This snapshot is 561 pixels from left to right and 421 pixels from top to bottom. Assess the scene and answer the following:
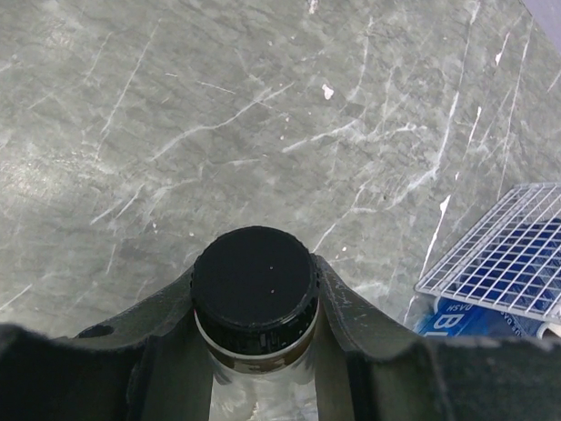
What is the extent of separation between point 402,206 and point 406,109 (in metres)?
0.095

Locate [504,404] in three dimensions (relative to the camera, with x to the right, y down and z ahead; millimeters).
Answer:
(18, 15, 30)

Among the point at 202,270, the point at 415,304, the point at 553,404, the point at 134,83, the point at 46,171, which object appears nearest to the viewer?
the point at 553,404

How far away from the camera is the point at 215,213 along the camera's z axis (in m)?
0.289

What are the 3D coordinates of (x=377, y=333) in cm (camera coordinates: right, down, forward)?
(1.9, 2.4, 7.5)

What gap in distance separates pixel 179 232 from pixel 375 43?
247mm

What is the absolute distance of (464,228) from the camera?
423 mm

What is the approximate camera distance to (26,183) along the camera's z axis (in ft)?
0.767

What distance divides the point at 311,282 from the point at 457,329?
0.281 meters

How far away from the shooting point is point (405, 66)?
380 millimetres

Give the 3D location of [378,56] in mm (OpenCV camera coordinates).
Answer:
(91, -143, 364)

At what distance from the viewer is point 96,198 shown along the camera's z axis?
0.827 ft

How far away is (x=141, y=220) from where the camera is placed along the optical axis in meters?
0.265

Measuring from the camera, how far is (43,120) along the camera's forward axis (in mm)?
238

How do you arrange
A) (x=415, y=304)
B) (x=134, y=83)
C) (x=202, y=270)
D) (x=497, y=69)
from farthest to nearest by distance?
(x=497, y=69), (x=415, y=304), (x=134, y=83), (x=202, y=270)

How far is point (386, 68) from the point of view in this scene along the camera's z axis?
1.211ft

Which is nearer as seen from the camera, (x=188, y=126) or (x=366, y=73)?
(x=188, y=126)

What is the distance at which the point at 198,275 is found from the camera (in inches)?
4.21

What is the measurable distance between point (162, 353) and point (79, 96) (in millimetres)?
227

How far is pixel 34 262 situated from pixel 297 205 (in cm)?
18.8

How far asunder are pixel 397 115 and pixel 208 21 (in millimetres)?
193

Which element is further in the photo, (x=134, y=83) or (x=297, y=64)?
(x=297, y=64)
